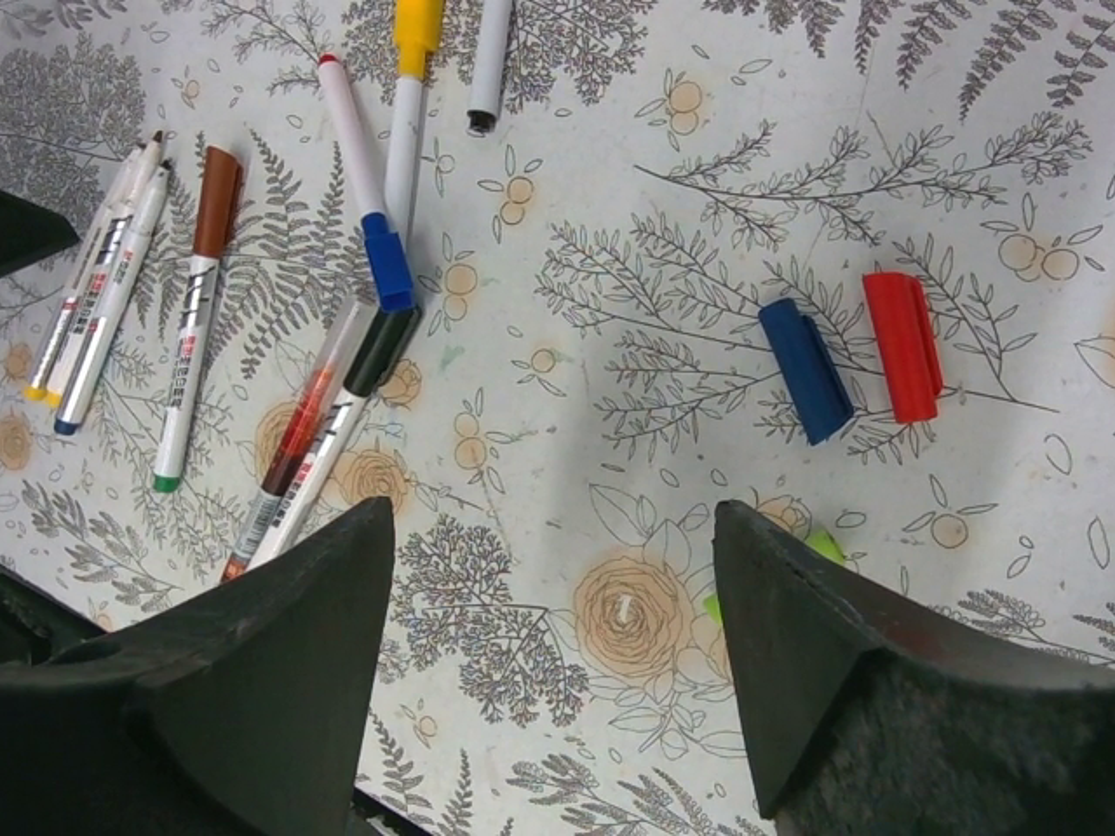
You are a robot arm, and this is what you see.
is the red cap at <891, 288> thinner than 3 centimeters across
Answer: Yes
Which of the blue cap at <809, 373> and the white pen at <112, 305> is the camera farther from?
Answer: The white pen
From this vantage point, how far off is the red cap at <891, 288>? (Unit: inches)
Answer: 8.0 inches
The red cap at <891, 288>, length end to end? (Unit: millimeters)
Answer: 41 millimeters
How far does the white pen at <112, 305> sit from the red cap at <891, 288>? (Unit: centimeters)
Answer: 30.8 centimeters
